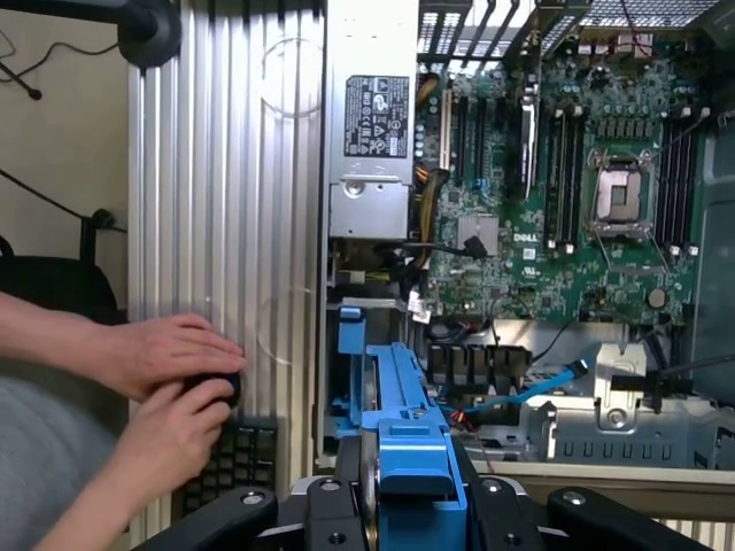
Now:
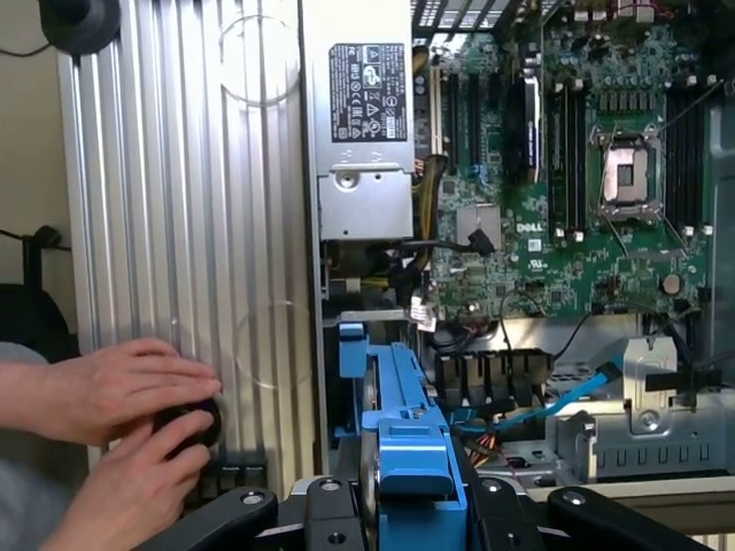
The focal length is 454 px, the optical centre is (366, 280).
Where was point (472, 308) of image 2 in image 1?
[467, 306]
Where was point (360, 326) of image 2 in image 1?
[357, 311]
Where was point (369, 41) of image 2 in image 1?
[380, 74]
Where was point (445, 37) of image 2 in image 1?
[459, 63]
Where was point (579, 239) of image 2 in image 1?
[569, 251]
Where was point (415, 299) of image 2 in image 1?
[413, 293]
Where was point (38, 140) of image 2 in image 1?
[100, 131]
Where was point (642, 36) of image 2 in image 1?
[642, 69]
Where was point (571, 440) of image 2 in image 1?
[540, 427]
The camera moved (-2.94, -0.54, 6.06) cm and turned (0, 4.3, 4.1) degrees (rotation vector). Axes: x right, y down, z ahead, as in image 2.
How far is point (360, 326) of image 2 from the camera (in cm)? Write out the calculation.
In image 1: (357, 311)
Lens distortion: small
Without the rotation = (357, 311) rotated by (0, -4.3, -4.1) degrees = (325, 313)
Shift in x = 325 - 360 = -35 px
Pixels from centre = 325 - 366 = -41 px
Depth = (focal length * move right - pixels from centre * move ahead) / shift = (454 * (-2.94) - (-41) * 6.06) / (-35) = (-1334.76 - (-248.46)) / (-35) = -1086.3 / (-35) = 31.0 cm
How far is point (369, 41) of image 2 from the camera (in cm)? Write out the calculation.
In image 1: (380, 74)
Lens distortion: small
Without the rotation = (380, 74) rotated by (0, -4.3, -4.1) degrees = (331, 74)
Shift in x = 331 - 369 = -38 px
Pixels from centre = 331 - 366 = -35 px
Depth = (focal length * move right - pixels from centre * move ahead) / shift = (454 * (-2.94) - (-35) * 6.06) / (-38) = (-1334.76 - (-212.1)) / (-38) = -1122.66 / (-38) = 29.5 cm
